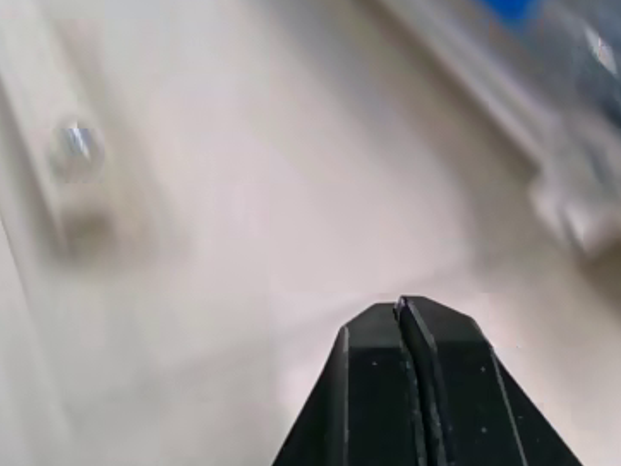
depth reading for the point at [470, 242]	198 millimeters
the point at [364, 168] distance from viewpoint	219 millimeters
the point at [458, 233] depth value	201 millimeters
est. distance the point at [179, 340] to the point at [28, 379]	36 millimeters
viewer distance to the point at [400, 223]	203 millimeters
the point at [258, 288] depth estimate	183 millimeters
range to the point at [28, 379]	165 millimeters
